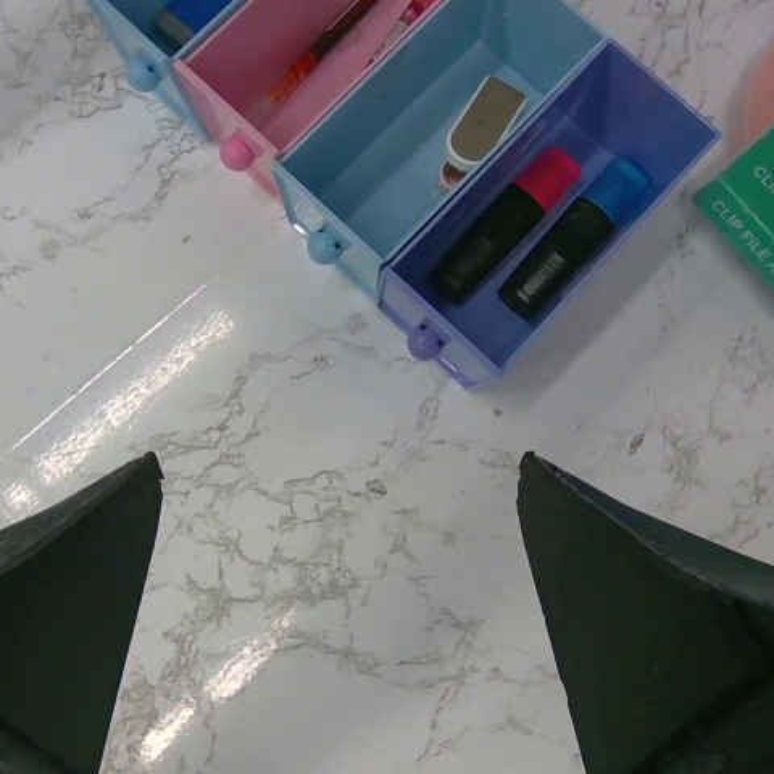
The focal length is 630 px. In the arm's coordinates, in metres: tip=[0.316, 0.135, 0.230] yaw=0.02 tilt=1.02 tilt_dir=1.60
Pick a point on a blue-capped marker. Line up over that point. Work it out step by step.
Blue-capped marker: at (608, 202)
Going straight down, the gripper lands at: (347, 481)
Error right in the image ≈ 0.149 m
Error up in the image ≈ 0.155 m
Image right, in the arm's axes = (cos(yaw), sin(yaw)) = (cos(0.02), sin(0.02)) = (1.000, 0.020)
Image up, in the arm's axes = (-sin(yaw), cos(yaw)) = (-0.020, 1.000)
Move = error right × image right + error up × image up = 0.149 × (1.000, 0.020) + 0.155 × (-0.020, 1.000) = (0.146, 0.158) m
Target = tip + move = (0.316, 0.135) + (0.146, 0.158) = (0.462, 0.293) m
Distance to move = √(0.146² + 0.158²) = 0.215 m
Lined up before moving (within 0.02 m)? 0.215 ≥ 0.02, so no
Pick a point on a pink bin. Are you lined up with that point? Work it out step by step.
Pink bin: at (236, 68)
Going straight down, the gripper lands at: (347, 481)
Error right in the image ≈ -0.060 m
Error up in the image ≈ 0.226 m
Image right, in the arm's axes = (cos(yaw), sin(yaw)) = (cos(0.02), sin(0.02)) = (1.000, 0.020)
Image up, in the arm's axes = (-sin(yaw), cos(yaw)) = (-0.020, 1.000)
Move = error right × image right + error up × image up = -0.060 × (1.000, 0.020) + 0.226 × (-0.020, 1.000) = (-0.065, 0.225) m
Target = tip + move = (0.316, 0.135) + (-0.065, 0.225) = (0.251, 0.360) m
Distance to move = √((-0.065)² + 0.225²) = 0.234 m
Lined up (within 0.02 m)? 0.234 ≥ 0.02, so no
